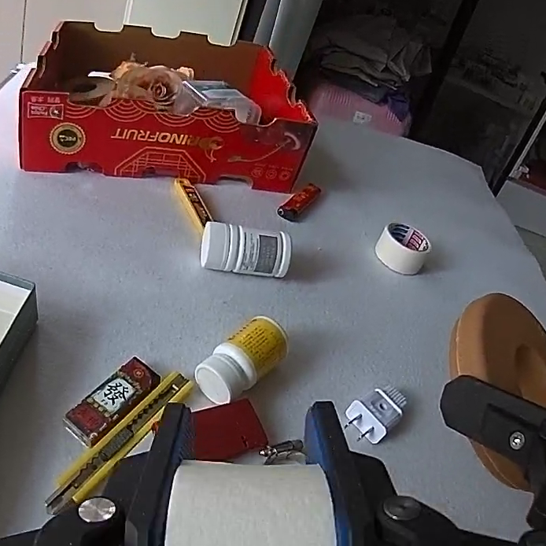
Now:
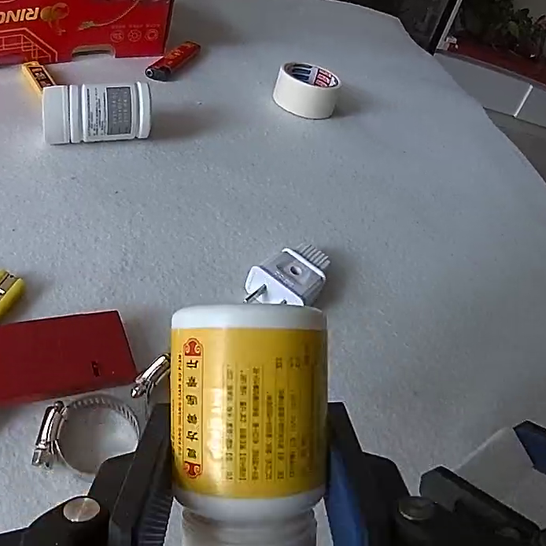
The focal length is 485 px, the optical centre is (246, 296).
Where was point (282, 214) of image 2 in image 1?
[376, 357]
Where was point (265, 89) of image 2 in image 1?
[369, 241]
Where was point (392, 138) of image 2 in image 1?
[463, 296]
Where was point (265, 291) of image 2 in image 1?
[360, 419]
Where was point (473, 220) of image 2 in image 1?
hidden
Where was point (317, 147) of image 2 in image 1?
[405, 300]
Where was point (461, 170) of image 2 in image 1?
hidden
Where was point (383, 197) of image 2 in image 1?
[449, 349]
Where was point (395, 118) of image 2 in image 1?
[467, 276]
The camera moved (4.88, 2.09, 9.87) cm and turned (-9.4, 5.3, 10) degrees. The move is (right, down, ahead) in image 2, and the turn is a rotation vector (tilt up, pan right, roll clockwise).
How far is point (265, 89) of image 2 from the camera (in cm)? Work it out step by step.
Match in image 1: (369, 241)
Lens distortion: too large to triangulate
Depth ≈ 39.1 cm
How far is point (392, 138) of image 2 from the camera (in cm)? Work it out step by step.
Match in image 1: (463, 296)
Lens distortion: too large to triangulate
Depth ≈ 38.7 cm
